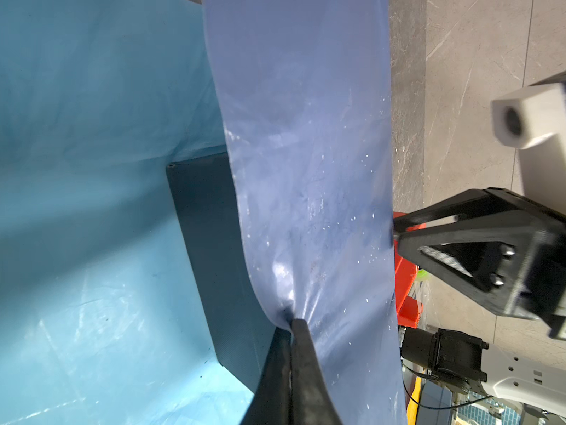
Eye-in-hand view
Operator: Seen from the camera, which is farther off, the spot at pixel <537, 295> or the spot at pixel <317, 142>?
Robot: The spot at pixel <537, 295>, by depth.
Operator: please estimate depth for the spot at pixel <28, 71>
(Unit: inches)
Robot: The spot at pixel <28, 71> sits about 3.2 inches away.
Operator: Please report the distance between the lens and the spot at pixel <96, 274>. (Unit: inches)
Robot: That's 4.1 inches.
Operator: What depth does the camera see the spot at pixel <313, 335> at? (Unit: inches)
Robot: I'd estimate 4.3 inches.
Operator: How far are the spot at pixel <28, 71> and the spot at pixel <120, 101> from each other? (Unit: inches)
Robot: Around 1.0 inches.
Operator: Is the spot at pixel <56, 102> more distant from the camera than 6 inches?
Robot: No.
